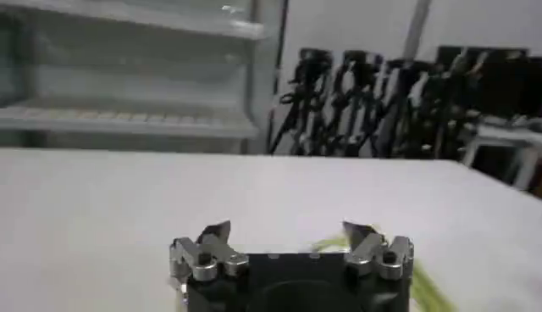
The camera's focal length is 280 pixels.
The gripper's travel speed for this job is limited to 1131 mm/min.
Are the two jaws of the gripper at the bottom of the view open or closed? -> The gripper's jaws are open.
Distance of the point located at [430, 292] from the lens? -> Roughly 30.9cm
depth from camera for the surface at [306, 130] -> Roughly 123.8cm
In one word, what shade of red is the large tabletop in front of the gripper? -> White
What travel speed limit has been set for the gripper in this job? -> 1131 mm/min
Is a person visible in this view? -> No, nobody is visible.
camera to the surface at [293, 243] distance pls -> Roughly 36.5cm
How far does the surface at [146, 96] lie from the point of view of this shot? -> Roughly 129.5cm
